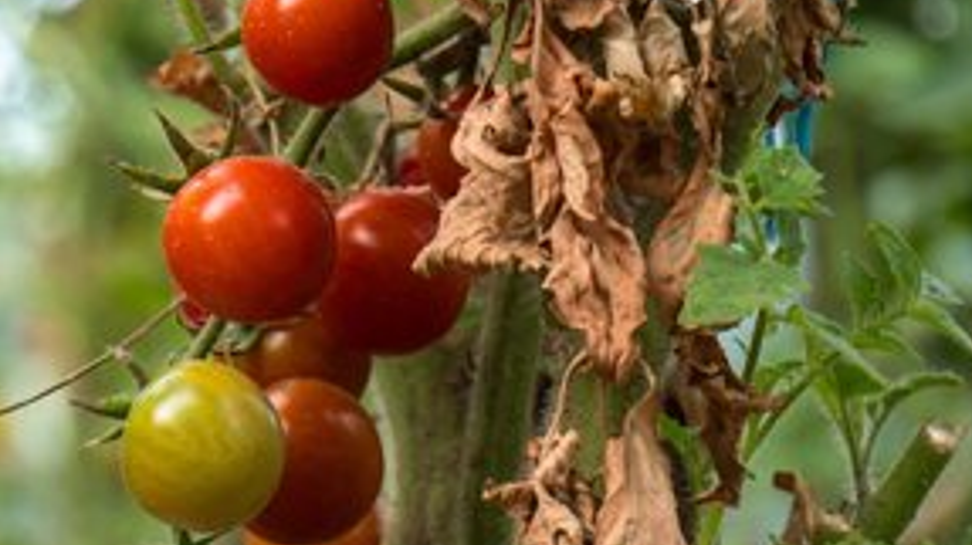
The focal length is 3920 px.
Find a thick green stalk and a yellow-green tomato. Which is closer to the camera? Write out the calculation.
Thick green stalk: at (458, 465), depth ~ 85.7 cm
Yellow-green tomato: at (201, 448), depth ~ 77.6 cm
Comparison: 77.6 < 85.7
Answer: yellow-green tomato
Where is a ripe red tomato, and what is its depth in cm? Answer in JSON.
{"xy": [248, 238], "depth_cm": 76.9}
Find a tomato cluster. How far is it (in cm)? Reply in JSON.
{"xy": [299, 316], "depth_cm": 82.5}
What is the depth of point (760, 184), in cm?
74.7
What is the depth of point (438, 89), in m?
0.826
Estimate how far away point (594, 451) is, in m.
0.752
